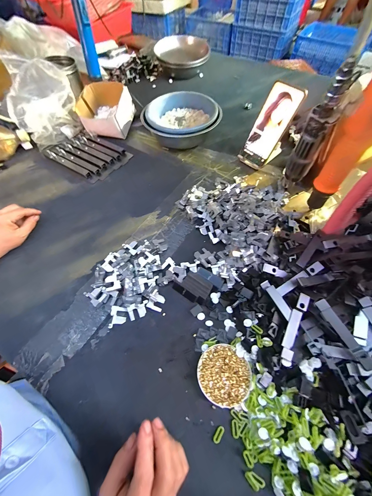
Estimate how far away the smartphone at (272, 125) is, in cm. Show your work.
Edges: (292, 86), (251, 168)
Physical size parallel to the image plane ≈ 21.5 cm
Apparent size = √((292 - 251)² + (168 - 86)²) = 92 px
Focal length ≈ 200 px
Distance from the camera = focal length × physical size / apparent size = 200 × 21.5 / 92 = 46.7 cm
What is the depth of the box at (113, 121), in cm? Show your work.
Edges: (75, 110), (135, 110)
Physical size parallel to the image plane ≈ 18.3 cm
Apparent size = 135 - 75 = 60 px
Distance from the camera = focal length × physical size / apparent size = 200 × 18.3 / 60 = 61.0 cm
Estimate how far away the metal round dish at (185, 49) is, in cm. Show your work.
Edges: (153, 51), (210, 51)
Physical size parallel to the image plane ≈ 21.5 cm
Apparent size = 210 - 153 = 57 px
Distance from the camera = focal length × physical size / apparent size = 200 × 21.5 / 57 = 75.4 cm
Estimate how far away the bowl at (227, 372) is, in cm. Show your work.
Edges: (224, 343), (224, 408)
Physical size parallel to the image plane ≈ 9.5 cm
Apparent size = 408 - 343 = 65 px
Distance from the camera = focal length × physical size / apparent size = 200 × 9.5 / 65 = 29.2 cm
